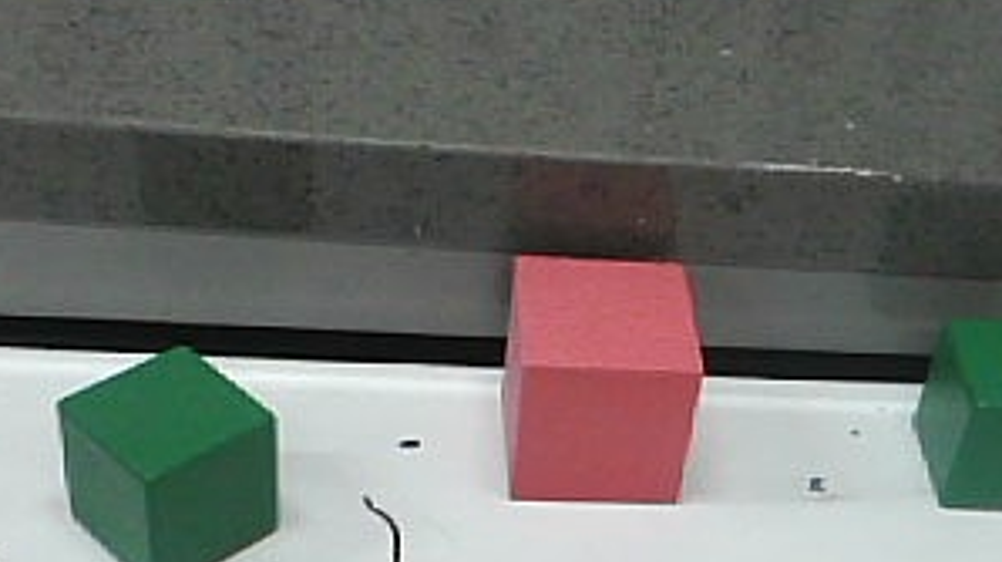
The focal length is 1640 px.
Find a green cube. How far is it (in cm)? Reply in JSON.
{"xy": [166, 449], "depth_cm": 49.5}
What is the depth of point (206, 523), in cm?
51.3
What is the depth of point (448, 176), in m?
0.559
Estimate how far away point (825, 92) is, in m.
0.606
